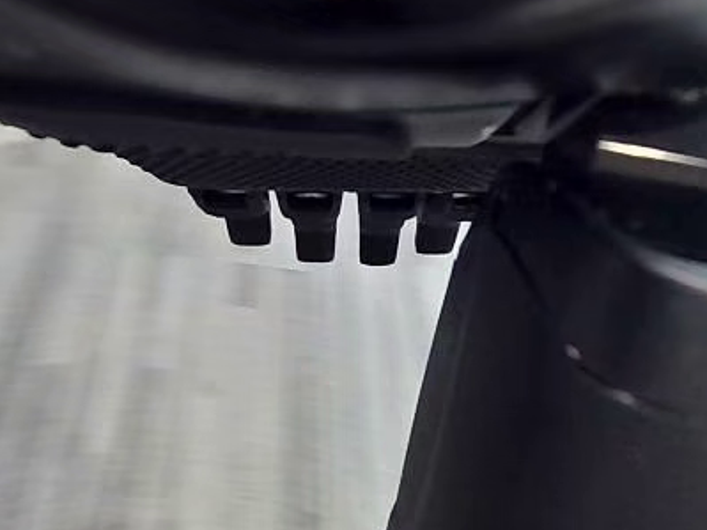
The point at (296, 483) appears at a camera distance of 63.3 cm.
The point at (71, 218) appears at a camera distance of 76.1 cm.
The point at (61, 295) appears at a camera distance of 69.2 cm.
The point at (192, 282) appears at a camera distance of 74.9 cm.
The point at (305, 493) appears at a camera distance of 62.9 cm.
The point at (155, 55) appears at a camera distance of 5.1 cm.
